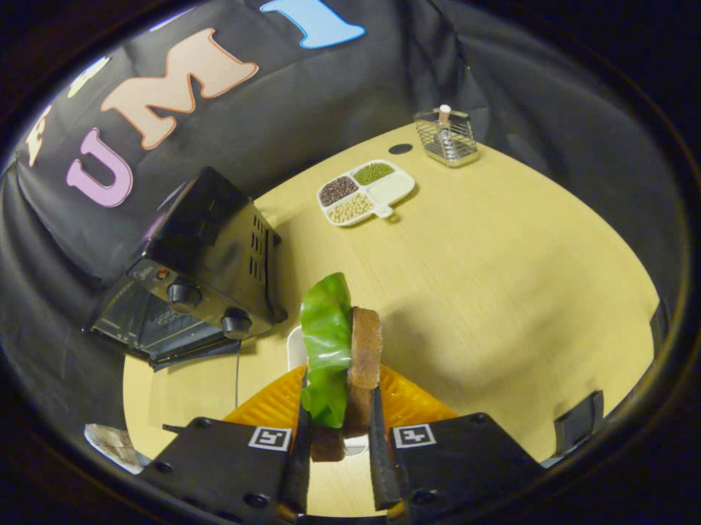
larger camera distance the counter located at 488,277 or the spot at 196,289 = The counter located at 488,277.
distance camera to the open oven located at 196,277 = 184 millimeters.
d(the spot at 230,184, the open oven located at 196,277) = 210 millimeters.
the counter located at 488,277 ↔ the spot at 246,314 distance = 262 millimeters.
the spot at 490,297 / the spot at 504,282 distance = 25 millimeters.
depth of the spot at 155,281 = 165 millimeters.
